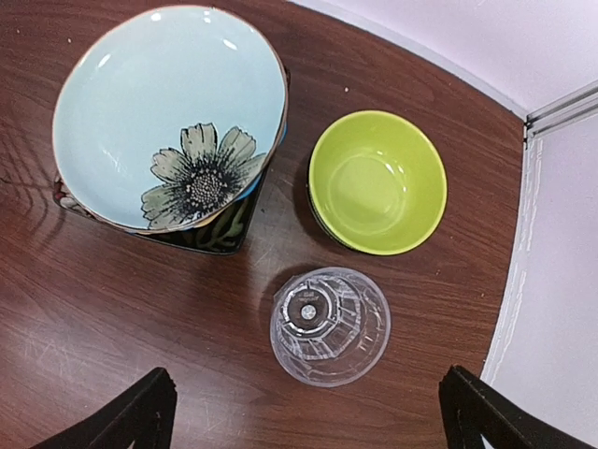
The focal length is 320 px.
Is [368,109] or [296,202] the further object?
[368,109]

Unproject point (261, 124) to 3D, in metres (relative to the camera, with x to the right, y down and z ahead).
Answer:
(-0.031, -0.072, 0.227)

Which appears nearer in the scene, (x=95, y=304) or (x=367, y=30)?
(x=95, y=304)

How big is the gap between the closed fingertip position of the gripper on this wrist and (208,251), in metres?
0.179

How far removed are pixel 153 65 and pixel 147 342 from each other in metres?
0.246

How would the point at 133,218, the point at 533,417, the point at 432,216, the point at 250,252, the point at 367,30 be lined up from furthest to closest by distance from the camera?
the point at 367,30 > the point at 250,252 > the point at 432,216 > the point at 133,218 > the point at 533,417

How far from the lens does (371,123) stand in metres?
0.244

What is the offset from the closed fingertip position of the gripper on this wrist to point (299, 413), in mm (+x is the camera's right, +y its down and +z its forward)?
(-6, 135, 183)

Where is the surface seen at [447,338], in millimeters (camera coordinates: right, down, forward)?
(160, 129, 313)

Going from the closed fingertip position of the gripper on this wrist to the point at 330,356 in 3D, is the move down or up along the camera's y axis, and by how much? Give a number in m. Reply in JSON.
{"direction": "down", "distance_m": 0.069}

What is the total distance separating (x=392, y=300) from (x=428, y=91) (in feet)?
0.816

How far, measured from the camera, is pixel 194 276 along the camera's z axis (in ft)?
0.891

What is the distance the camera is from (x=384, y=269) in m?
0.306

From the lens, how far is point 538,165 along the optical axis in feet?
1.264

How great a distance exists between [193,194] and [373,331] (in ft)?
0.548

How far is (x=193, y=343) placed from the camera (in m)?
0.264

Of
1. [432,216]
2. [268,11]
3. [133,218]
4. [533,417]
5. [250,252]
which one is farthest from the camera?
[268,11]

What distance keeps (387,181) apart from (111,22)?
36.3cm

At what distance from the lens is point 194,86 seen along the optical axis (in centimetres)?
23.1

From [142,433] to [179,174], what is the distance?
0.621 feet

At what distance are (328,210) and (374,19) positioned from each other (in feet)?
0.893

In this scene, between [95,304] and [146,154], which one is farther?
[95,304]

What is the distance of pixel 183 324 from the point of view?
26.5 cm

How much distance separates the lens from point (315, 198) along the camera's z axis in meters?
0.223

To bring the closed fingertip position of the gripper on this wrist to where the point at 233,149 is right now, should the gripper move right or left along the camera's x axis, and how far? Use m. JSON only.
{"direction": "left", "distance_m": 0.054}

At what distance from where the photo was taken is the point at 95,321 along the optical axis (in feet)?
0.811

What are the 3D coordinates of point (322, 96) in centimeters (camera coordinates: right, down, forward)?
(2.0, -13.1, 31.4)
